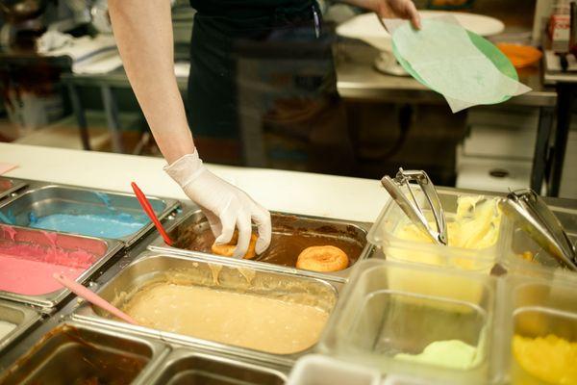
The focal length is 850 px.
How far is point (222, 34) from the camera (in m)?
1.563
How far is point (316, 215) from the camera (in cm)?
116.1
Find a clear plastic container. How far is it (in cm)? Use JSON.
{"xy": [433, 250], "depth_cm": 88.9}
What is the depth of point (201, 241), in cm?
115.5
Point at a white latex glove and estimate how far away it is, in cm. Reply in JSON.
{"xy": [222, 204], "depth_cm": 107.1}
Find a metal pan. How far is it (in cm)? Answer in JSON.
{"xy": [206, 278], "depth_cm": 107.4}
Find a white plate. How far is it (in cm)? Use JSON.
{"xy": [383, 38], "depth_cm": 162.0}
